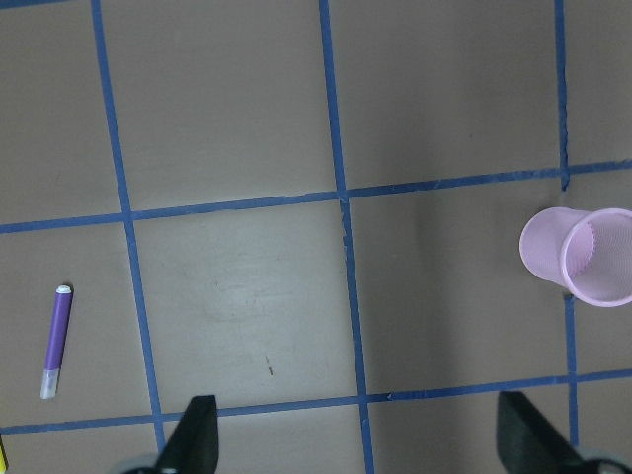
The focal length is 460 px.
the cup horizontal offset from tool tip: 0.27 metres right
the cup ahead of fingertips along the tool axis: 0.35 metres
